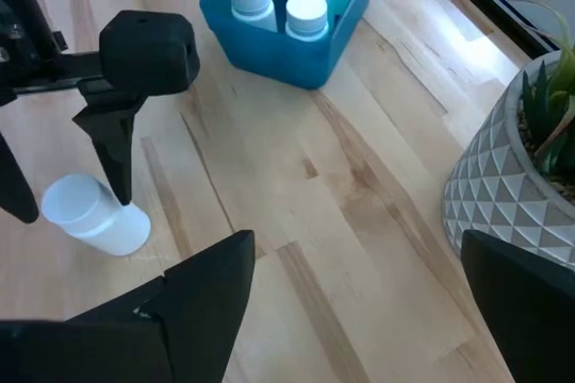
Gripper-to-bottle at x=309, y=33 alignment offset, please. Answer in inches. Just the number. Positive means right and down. (-1.3, -3.0)
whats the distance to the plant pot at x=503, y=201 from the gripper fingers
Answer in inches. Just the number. 4.8
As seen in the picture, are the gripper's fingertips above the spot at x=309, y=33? no
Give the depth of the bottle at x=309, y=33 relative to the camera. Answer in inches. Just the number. 11.9
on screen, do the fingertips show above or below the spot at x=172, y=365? above
